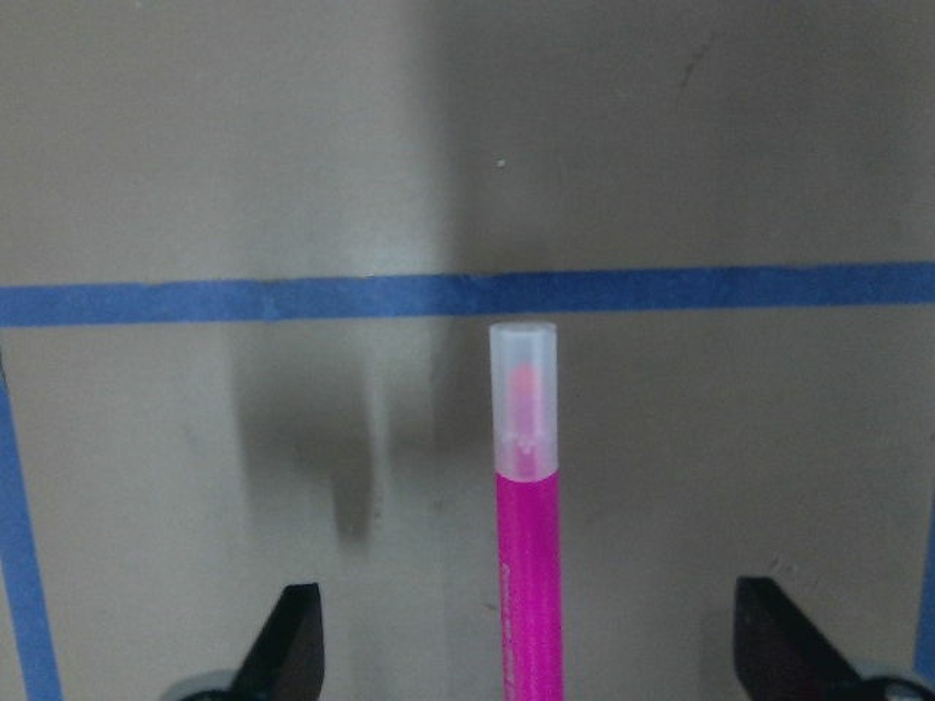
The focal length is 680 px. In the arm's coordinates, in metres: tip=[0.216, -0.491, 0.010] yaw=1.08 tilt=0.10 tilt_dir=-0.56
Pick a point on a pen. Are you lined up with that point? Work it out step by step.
Pen: at (525, 554)
Where the gripper would land: (521, 577)
Error right in the image ~ 0.001 m
Error up in the image ~ 0.006 m
Image right, in the arm's axes = (cos(yaw), sin(yaw)) = (cos(1.08), sin(1.08)) = (0.471, 0.882)
Image up, in the arm's axes = (-sin(yaw), cos(yaw)) = (-0.882, 0.471)
Move = error right * image right + error up * image up = 0.001 * (0.471, 0.882) + 0.006 * (-0.882, 0.471) = (-0.005, 0.004) m
New position = tip + move = (0.216, -0.491) + (-0.005, 0.004) = (0.211, -0.487) m
Distance to move = sqrt((-0.005)**2 + 0.004**2) = 0.006 m
Lined up (within 0.02 m)? 0.006 < 0.02, so yes
